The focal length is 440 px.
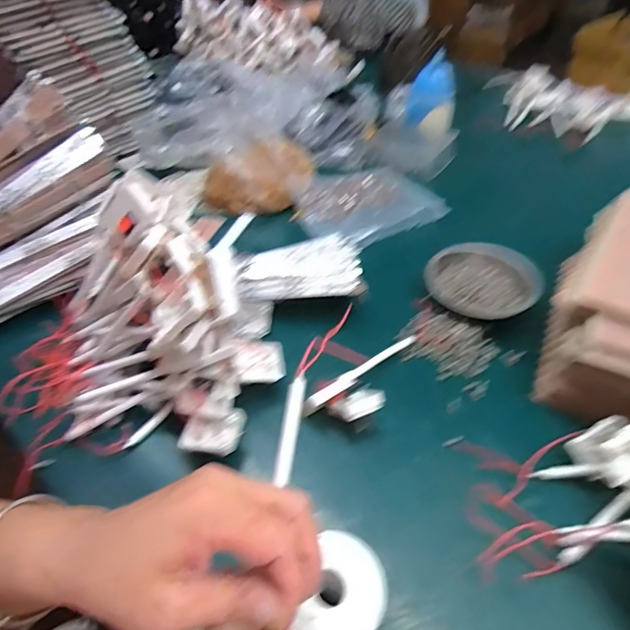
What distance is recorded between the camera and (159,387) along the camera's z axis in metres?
0.42

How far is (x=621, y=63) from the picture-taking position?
174.9 cm

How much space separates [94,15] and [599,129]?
930 millimetres

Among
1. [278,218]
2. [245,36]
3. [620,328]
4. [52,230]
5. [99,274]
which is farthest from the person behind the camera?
[245,36]

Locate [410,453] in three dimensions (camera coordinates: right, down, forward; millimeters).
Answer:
(91, 132, 414)

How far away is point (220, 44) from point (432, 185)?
615 mm

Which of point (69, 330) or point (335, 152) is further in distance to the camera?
point (335, 152)

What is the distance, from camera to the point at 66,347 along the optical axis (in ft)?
1.49

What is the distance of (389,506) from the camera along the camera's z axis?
377 mm

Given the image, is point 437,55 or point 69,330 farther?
point 437,55

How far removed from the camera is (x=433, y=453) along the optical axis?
413 millimetres

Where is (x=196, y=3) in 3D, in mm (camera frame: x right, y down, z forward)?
(-258, -679, 951)

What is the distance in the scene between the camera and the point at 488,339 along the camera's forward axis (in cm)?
49.9

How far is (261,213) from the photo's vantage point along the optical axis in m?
0.70

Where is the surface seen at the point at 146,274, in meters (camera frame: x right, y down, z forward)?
(-0.148, -0.036, 0.384)

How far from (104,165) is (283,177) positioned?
0.26 metres

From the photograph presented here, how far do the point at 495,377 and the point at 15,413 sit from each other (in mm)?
491

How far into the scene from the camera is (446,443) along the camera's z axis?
0.42m

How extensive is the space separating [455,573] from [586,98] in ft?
3.16

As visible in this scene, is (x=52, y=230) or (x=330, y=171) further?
(x=330, y=171)

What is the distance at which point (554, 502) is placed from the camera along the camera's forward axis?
0.38 m

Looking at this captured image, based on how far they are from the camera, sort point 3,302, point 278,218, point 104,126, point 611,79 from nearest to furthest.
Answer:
point 3,302 < point 278,218 < point 104,126 < point 611,79

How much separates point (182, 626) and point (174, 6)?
1334 mm
